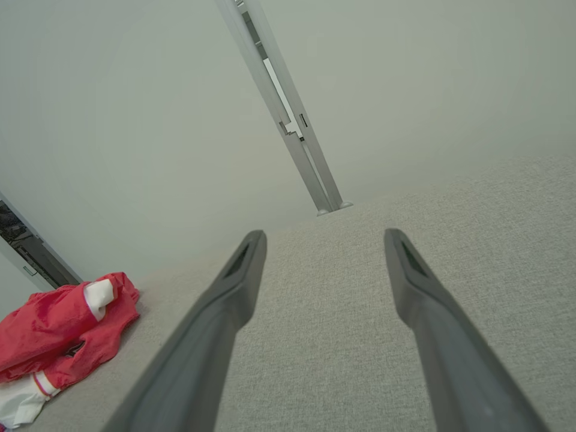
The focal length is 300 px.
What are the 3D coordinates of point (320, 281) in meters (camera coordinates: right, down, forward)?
(0.038, 0.075, 0.339)

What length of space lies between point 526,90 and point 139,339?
33.57 inches

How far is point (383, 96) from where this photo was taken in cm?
65.2

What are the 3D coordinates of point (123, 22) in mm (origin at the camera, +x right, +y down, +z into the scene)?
(-377, -445, 697)

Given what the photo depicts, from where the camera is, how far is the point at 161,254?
3.354ft

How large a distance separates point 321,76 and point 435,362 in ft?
2.27

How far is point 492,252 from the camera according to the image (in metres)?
0.26

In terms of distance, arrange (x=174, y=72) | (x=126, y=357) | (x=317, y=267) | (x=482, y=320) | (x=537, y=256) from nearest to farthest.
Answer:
(x=482, y=320)
(x=537, y=256)
(x=317, y=267)
(x=126, y=357)
(x=174, y=72)

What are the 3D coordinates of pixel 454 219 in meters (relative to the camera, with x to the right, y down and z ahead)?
(0.192, 0.005, 0.325)

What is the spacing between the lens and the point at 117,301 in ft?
1.53

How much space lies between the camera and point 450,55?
58.5 centimetres

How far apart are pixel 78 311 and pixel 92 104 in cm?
62.5

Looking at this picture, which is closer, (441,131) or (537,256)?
(537,256)

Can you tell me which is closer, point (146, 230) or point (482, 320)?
point (482, 320)

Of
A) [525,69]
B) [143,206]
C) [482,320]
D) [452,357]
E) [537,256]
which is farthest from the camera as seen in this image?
[143,206]

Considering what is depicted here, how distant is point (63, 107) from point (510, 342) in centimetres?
106.8

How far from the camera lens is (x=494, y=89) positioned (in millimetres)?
595

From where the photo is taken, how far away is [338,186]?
0.78 m

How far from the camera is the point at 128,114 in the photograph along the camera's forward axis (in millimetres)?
805

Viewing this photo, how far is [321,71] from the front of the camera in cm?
65.6

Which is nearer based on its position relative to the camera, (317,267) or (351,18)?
(317,267)

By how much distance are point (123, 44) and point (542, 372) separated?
3.042 feet

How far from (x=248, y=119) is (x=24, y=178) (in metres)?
0.79
